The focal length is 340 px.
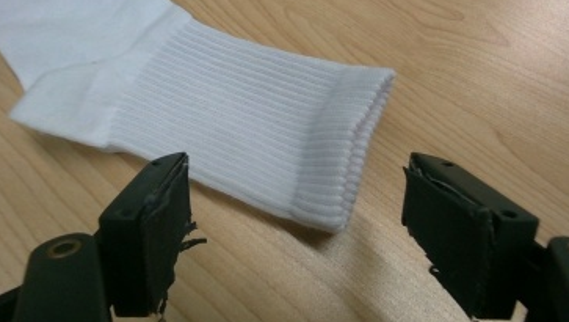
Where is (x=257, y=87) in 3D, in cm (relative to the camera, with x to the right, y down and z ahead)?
(-1.2, -3.2, 14.7)

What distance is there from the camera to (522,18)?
17.9 cm

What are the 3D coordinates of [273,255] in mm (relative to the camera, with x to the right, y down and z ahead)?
(-4, 36, 132)

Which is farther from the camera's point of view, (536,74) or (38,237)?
(536,74)

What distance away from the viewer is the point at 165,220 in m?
0.07

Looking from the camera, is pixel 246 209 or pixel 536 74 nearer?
pixel 246 209

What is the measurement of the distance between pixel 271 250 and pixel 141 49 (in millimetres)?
108

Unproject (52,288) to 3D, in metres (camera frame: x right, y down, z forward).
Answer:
(-0.037, 0.020, 0.053)

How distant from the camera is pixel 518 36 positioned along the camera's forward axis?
0.17m

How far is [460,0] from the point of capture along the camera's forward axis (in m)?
0.18

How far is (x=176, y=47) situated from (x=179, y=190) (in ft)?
0.31

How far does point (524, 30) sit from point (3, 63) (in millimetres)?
266

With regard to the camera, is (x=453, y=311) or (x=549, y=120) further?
(x=549, y=120)

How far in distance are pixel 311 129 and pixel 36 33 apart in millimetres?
145

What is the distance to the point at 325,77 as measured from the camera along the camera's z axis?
144 mm

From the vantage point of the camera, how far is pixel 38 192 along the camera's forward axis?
140 mm

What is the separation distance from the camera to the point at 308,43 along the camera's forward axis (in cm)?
17.2

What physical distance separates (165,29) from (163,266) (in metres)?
0.12

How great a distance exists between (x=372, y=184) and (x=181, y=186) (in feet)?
0.28

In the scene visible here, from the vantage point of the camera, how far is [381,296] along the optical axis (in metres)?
0.13

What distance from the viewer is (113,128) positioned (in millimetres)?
137
